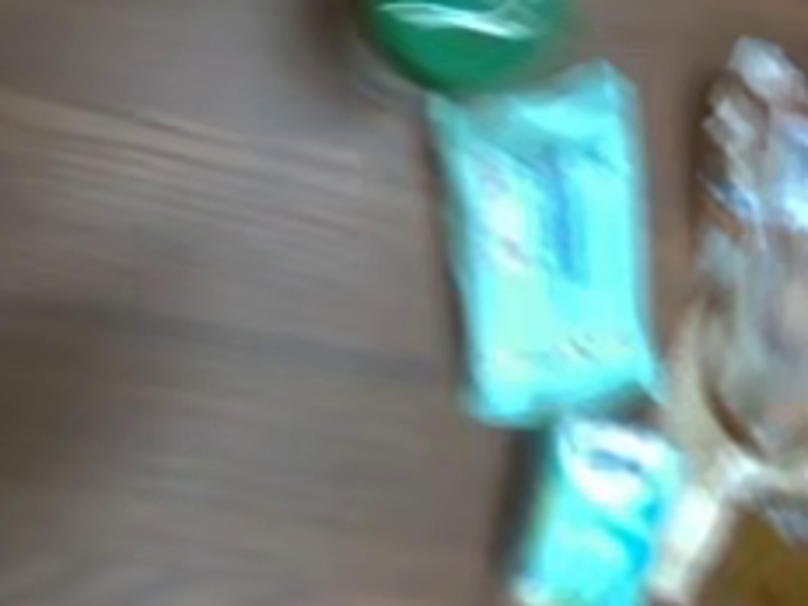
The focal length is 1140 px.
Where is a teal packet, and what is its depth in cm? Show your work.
Location: (540, 141)
Edges: (531, 92), (570, 412)
Size in the image = sqrt((570 - 531)^2 + (412 - 92)^2) = 322 px
True size: about 12.5 cm
Distance from the camera = focal length * true size / size in the image = 1140 * 12.5 / 322 = 44.3 cm
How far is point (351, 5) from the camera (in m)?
0.445
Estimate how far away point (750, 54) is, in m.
0.456
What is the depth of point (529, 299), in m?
0.430
